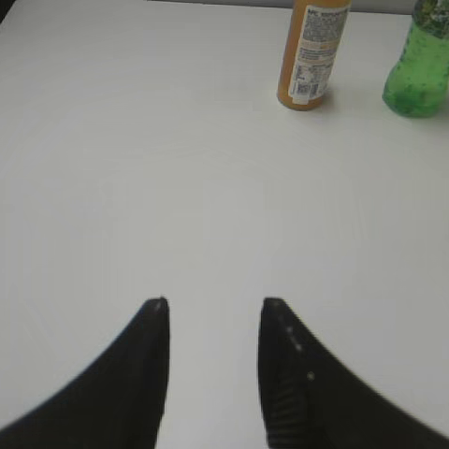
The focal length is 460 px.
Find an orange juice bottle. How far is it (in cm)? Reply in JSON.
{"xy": [311, 54], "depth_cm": 44.2}
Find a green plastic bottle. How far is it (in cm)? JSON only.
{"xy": [428, 58], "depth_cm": 44.0}
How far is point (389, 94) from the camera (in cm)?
49.2
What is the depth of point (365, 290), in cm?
35.9
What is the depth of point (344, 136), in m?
0.470
